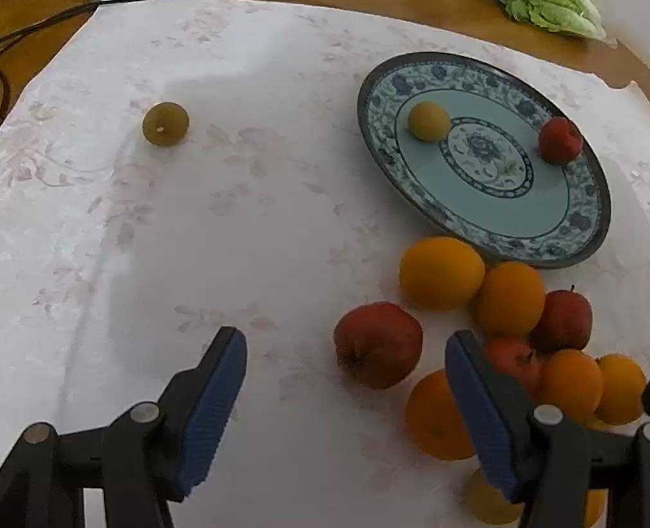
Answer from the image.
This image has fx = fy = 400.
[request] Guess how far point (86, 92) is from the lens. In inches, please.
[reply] That's 8.1 in.
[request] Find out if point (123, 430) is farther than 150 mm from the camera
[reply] no
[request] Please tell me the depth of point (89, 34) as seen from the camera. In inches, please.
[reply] 9.5 in.
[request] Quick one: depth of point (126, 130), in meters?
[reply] The depth is 0.195 m.
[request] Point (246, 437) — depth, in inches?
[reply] Around 5.3 in.
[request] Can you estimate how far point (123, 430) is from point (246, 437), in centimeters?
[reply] approx 7.2 cm
